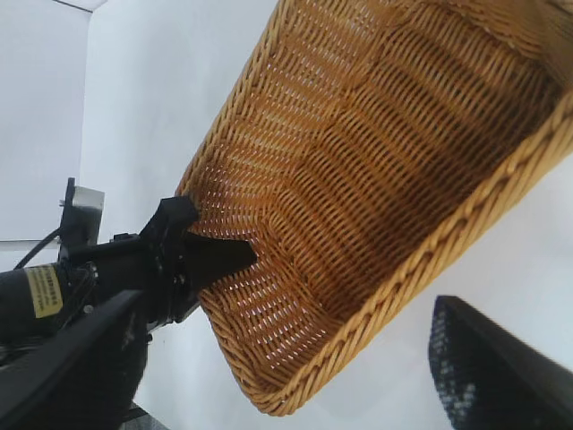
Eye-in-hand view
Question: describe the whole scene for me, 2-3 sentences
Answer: A brown wicker basket sits at an angle on a pale surface, and it looks empty in the part that's visible. A black robot gripper comes in from the left with its tip over the basket's edge. Blurry dark shapes, probably the wrist camera's own gripper fingers, show at the bottom corners.

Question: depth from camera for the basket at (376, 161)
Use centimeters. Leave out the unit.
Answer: 33.3

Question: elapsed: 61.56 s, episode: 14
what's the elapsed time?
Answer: The elapsed time is 61.56 s.

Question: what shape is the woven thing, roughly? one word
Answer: Rectangular

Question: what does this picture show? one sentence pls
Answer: A black robot gripper reaching over the edge of a brown wicker basket on a pale surface.

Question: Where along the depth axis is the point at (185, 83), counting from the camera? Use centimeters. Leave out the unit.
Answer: 52.1

